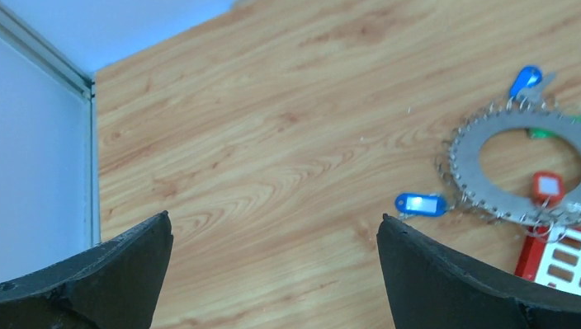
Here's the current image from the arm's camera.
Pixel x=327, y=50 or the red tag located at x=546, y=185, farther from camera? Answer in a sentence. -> From the camera's viewpoint, the farther of pixel x=327, y=50 and the red tag located at x=546, y=185 is pixel x=327, y=50.
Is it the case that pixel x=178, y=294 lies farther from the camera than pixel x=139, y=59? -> nope
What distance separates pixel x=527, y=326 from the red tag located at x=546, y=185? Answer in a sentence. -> distance from pixel x=527, y=326 to the red tag located at x=546, y=185 is roughly 322 millimeters
